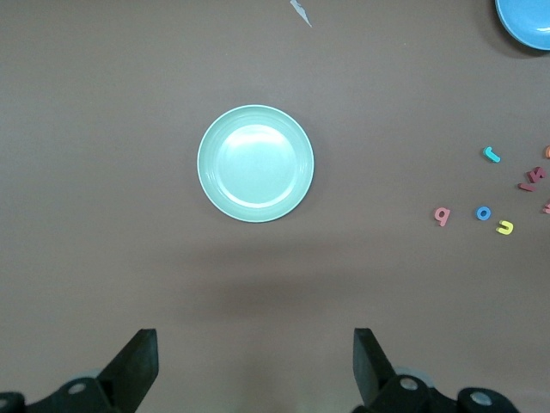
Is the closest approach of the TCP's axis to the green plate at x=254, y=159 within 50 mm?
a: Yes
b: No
b
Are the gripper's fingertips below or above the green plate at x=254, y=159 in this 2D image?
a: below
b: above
a
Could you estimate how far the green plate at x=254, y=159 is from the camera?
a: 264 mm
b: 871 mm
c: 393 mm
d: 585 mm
d
